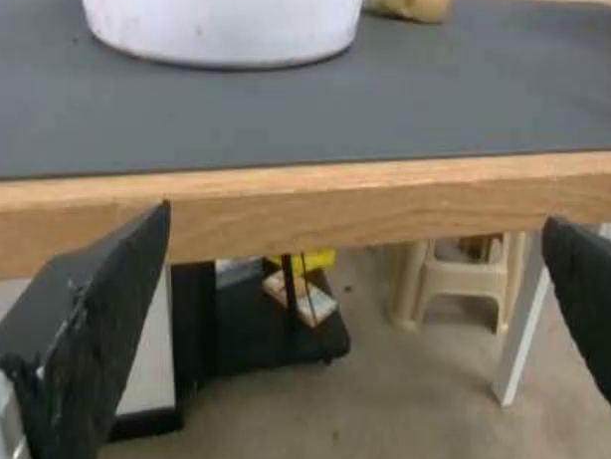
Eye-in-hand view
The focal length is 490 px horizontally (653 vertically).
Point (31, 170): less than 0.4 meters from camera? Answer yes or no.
Yes.
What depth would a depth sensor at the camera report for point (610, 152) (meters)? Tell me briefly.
It's about 0.26 meters away.
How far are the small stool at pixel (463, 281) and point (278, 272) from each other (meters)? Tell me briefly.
0.54 meters
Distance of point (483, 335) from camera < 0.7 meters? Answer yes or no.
No.
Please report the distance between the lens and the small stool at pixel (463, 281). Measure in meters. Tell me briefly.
It's roughly 1.38 meters from the lens.
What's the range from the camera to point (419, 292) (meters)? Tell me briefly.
Looks like 1.41 meters.
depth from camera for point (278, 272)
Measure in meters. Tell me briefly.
It's roughly 1.43 meters from the lens.
